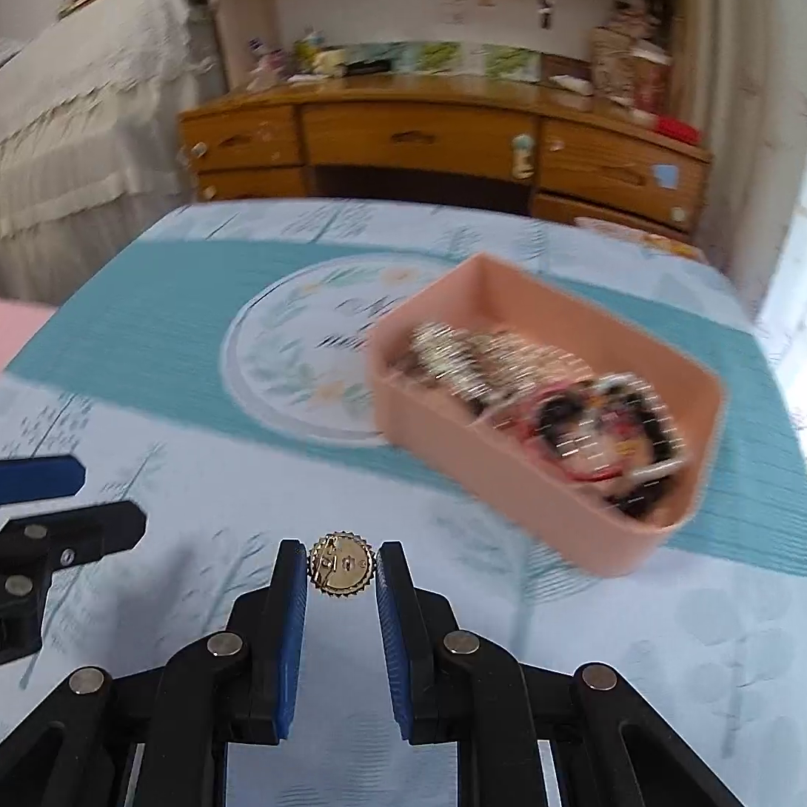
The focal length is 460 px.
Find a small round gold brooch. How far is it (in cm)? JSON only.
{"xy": [341, 564], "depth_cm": 11.8}
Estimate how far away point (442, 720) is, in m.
0.065
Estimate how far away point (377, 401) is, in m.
0.225
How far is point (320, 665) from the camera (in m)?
0.170
